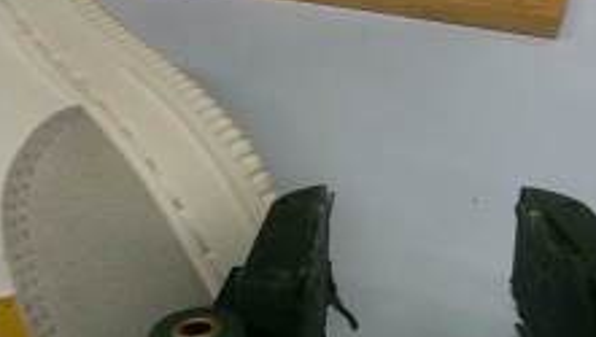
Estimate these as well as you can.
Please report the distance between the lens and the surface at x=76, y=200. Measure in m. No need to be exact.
approx. 0.11 m
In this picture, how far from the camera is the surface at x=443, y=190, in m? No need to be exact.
approx. 0.17 m
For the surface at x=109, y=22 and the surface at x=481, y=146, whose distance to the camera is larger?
the surface at x=481, y=146
